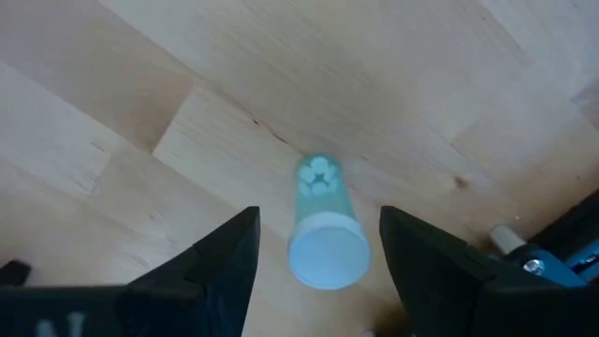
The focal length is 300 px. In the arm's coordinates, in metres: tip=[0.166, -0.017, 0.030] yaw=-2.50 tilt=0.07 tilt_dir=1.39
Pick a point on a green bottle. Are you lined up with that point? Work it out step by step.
Green bottle: pixel (321, 225)
Going straight down, the gripper lands at: (327, 218)
Gap right in the picture ≈ -0.002 m
Gap up in the picture ≈ 0.005 m, after correcting for the viewing angle (in raw pixels, the point is below the landing spot)
Picture right, in the arm's axes = (cos(yaw), sin(yaw)) = (cos(-2.50), sin(-2.50)) = (-0.801, -0.598)
Picture up, in the arm's axes = (-sin(yaw), cos(yaw)) = (0.598, -0.801)
Move = gap right × picture right + gap up × picture up = -0.002 × (-0.801, -0.598) + 0.005 × (0.598, -0.801) = (0.005, -0.003) m
New position = tip + move = (0.166, -0.017) + (0.005, -0.003) = (0.171, -0.020) m
Length of the move = √(0.005² + (-0.003)²) = 0.006 m
Lined up (within 0.02 m)? 0.006 < 0.02, so yes
